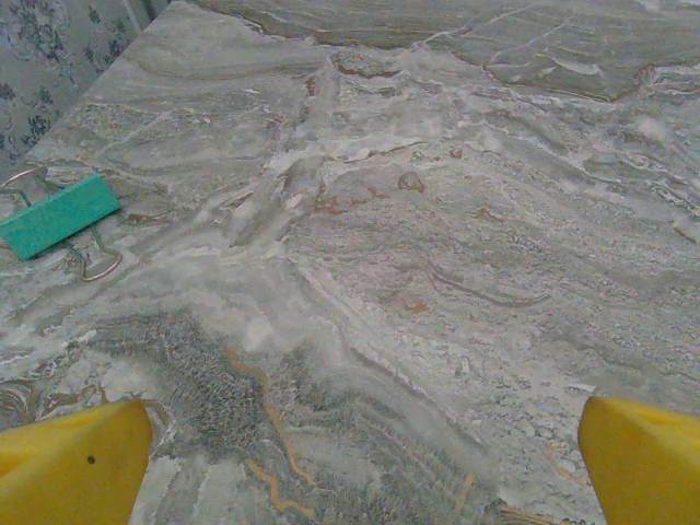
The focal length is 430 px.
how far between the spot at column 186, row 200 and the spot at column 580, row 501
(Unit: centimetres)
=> About 21.3 cm.
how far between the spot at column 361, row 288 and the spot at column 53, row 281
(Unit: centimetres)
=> About 14.5 cm.
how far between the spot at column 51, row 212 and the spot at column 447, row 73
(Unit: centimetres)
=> About 24.5 cm.
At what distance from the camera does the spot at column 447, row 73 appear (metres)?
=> About 0.284 m.
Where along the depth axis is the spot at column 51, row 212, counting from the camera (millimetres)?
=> About 206 mm.
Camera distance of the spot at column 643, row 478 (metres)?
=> About 0.073 m.
